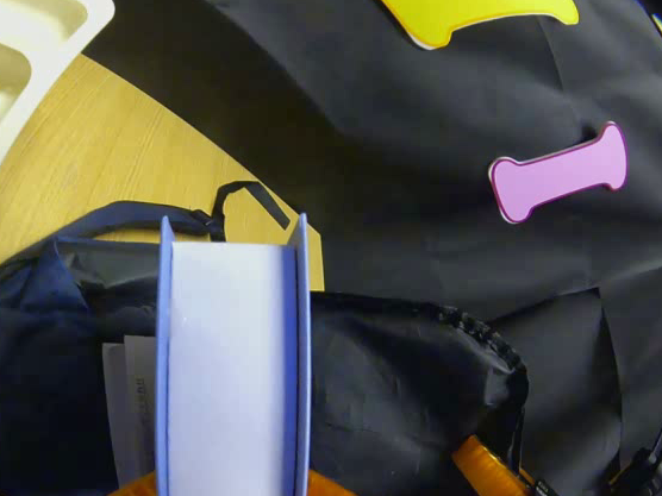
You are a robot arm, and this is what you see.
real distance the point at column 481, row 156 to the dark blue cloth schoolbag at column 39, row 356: 56 centimetres
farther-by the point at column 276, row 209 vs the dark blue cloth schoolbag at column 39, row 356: 43 centimetres
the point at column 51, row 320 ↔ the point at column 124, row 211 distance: 15 centimetres
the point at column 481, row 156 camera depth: 49 centimetres
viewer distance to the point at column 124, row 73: 40 centimetres
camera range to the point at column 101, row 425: 21 centimetres
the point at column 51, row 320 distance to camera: 20 centimetres
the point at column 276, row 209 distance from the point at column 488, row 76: 41 centimetres
